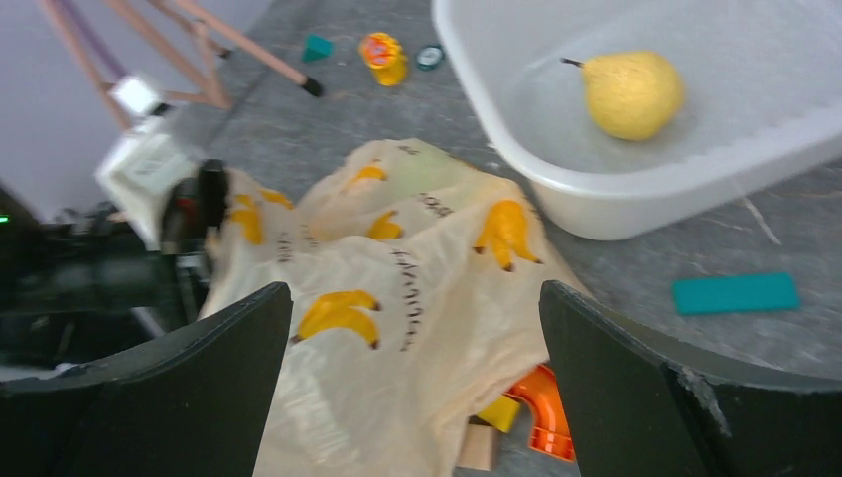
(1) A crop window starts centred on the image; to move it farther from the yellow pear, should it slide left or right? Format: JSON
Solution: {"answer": "left"}
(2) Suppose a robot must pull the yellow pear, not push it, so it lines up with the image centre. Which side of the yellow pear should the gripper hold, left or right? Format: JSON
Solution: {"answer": "left"}
